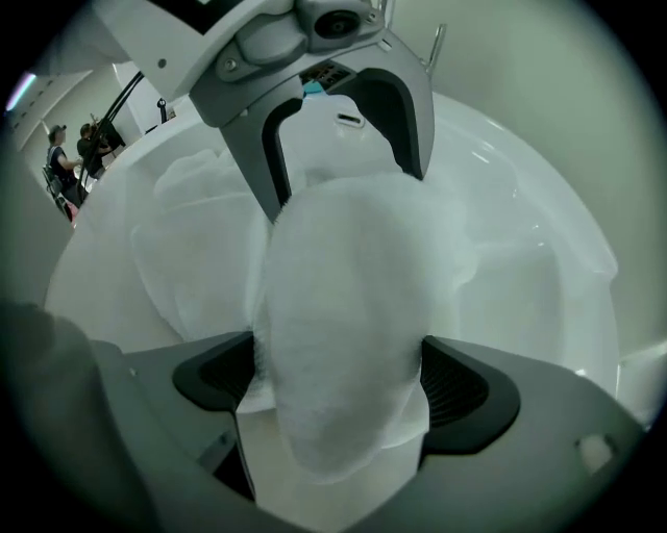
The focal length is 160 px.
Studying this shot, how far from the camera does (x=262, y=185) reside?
8.7cm

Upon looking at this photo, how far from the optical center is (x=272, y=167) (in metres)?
0.08

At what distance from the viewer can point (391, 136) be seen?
0.310ft

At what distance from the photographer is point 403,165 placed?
106 mm

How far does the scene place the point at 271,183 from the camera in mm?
87

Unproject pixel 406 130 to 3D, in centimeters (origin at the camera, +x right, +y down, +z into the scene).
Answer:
(4.8, -8.6, 8.0)

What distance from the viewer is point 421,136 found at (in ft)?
0.27

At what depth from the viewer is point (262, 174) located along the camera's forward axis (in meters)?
0.08

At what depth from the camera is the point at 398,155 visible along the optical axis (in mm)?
102

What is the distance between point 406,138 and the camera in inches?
3.35
